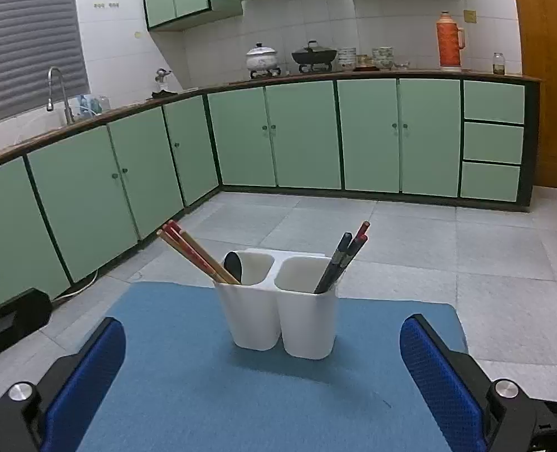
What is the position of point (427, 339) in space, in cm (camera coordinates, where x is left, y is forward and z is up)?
(-4.8, 9.7, -3.6)

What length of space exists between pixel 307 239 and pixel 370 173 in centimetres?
62.0

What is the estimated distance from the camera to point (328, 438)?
0.315 metres

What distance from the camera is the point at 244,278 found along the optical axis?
1.462ft

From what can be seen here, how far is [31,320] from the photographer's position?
117 millimetres

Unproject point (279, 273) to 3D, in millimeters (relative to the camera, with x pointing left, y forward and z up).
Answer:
(-2, 405, -56)

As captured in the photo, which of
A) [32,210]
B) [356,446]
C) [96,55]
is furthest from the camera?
[96,55]

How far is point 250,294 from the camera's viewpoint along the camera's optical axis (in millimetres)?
390

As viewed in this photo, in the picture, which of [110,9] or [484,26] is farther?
[110,9]

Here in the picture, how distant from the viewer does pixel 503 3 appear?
5.078ft

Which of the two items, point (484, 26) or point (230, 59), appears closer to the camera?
point (484, 26)

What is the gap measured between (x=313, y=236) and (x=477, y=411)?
1707 millimetres

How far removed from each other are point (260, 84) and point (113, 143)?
3.226 ft

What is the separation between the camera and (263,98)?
6.817 ft

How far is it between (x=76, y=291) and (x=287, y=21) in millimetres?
2303

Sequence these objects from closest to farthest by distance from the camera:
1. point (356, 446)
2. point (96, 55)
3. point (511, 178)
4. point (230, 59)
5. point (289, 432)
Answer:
point (356, 446) < point (289, 432) < point (511, 178) < point (96, 55) < point (230, 59)

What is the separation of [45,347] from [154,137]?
129.1 centimetres

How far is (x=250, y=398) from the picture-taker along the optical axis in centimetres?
37.7

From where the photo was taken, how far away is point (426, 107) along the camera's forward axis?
167.7 centimetres

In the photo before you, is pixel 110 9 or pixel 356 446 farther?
pixel 110 9

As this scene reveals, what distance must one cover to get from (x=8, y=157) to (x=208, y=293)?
1.199m

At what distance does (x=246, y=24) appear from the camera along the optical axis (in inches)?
93.96

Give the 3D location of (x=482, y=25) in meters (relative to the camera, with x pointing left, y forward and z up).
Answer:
(-1.390, 1.699, 1.326)
